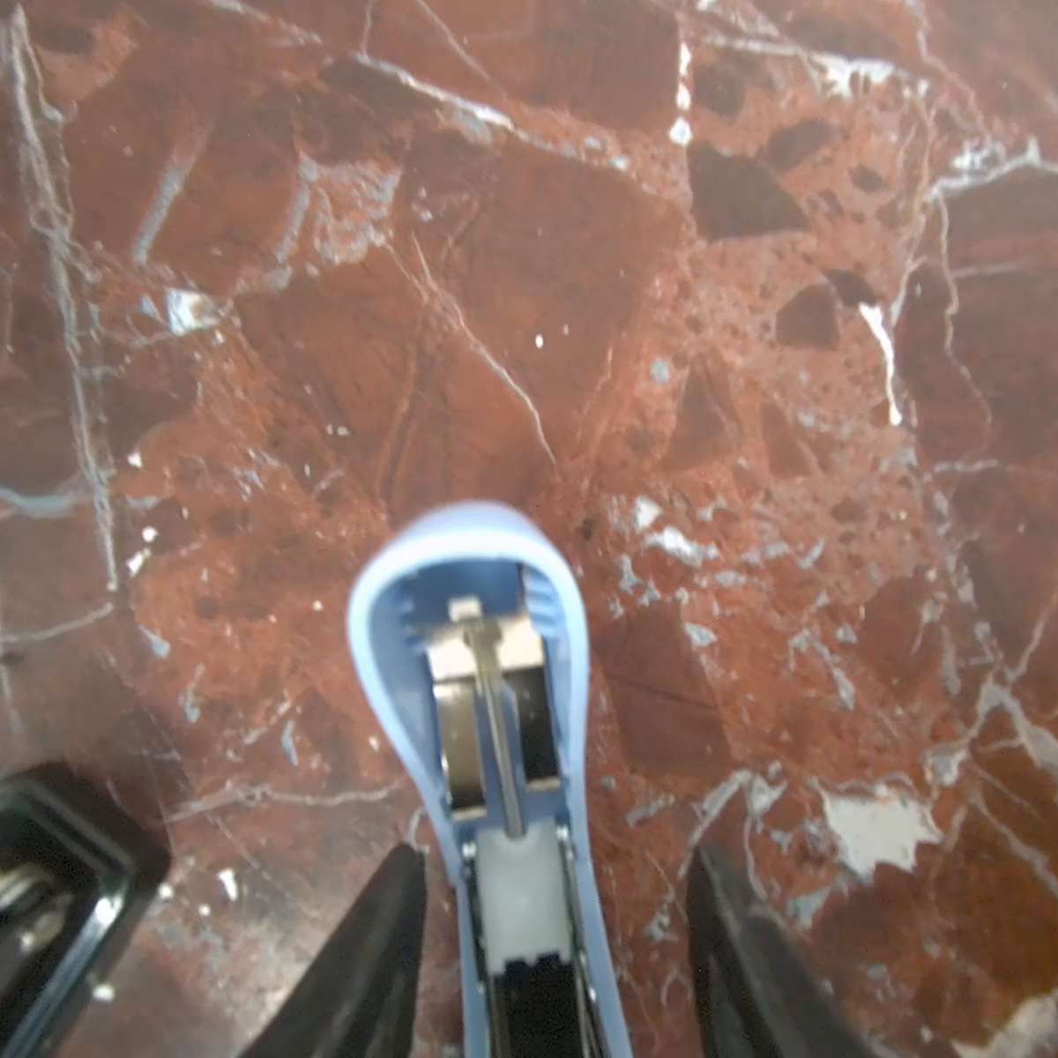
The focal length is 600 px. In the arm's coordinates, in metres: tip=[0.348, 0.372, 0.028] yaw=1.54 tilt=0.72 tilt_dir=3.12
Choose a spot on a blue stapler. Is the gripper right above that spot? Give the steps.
Blue stapler: pixel (486, 697)
Spot straight below the gripper: (542, 872)
Offset right in the image ≈ -0.008 m
Offset up in the image ≈ 0.025 m
Image right, in the arm's axes = (cos(yaw), sin(yaw)) = (cos(1.54), sin(1.54)) = (0.031, 1.000)
Image up, in the arm's axes = (-sin(yaw), cos(yaw)) = (-1.000, 0.031)
Move = offset right × image right + offset up × image up = -0.008 × (0.031, 1.000) + 0.025 × (-1.000, 0.031) = (-0.025, -0.007) m
Goal = tip + move = (0.348, 0.372) + (-0.025, -0.007) = (0.323, 0.365) m
Distance to move = √((-0.025)² + (-0.007)²) = 0.026 m
Lined up (within 0.02 m)? 0.026 ≥ 0.02, so no
